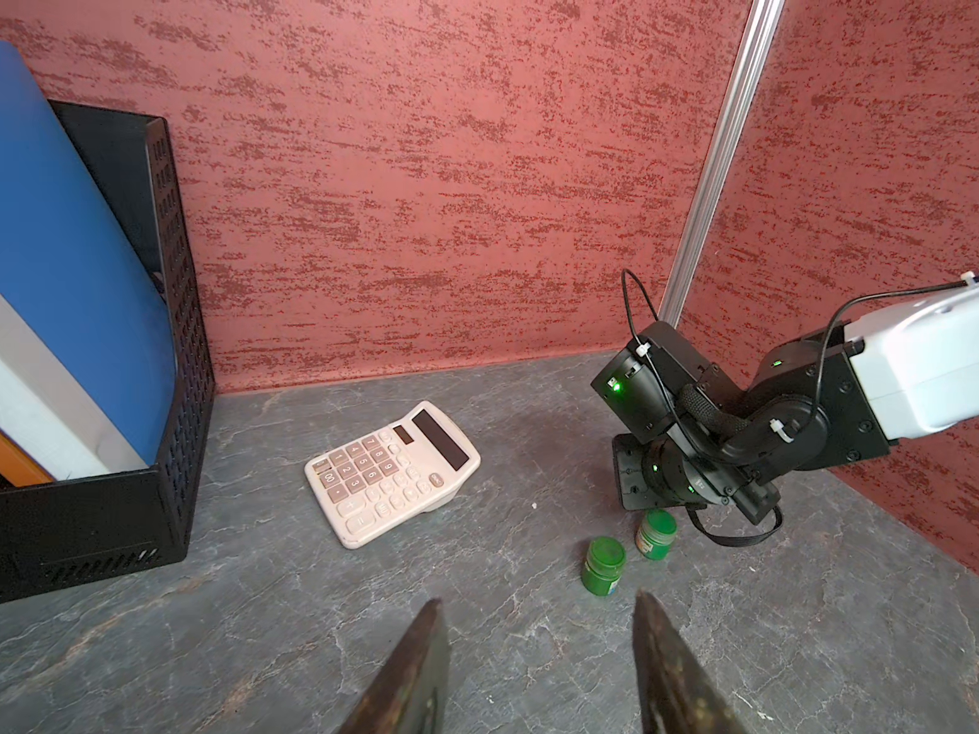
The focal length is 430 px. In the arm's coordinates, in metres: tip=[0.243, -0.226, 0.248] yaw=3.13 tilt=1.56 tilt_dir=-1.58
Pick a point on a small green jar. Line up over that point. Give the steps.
Small green jar: at (657, 532)
Where the gripper would land: below the image
Error right in the image ~ 0.155 m
Error up in the image ~ 0.242 m
Image right, in the arm's axes = (cos(yaw), sin(yaw)) = (cos(3.13), sin(3.13)) = (-1.000, 0.012)
Image up, in the arm's axes = (-sin(yaw), cos(yaw)) = (-0.012, -1.000)
Move = error right * image right + error up * image up = 0.155 * (-1.000, 0.012) + 0.242 * (-0.012, -1.000) = (-0.158, -0.240) m
New position = tip + move = (0.243, -0.226) + (-0.158, -0.240) = (0.085, -0.466) m
Length of the move = sqrt((-0.158)**2 + (-0.240)**2) = 0.287 m
Lined up already (within 0.02 m)? 0.287 >= 0.02, so no
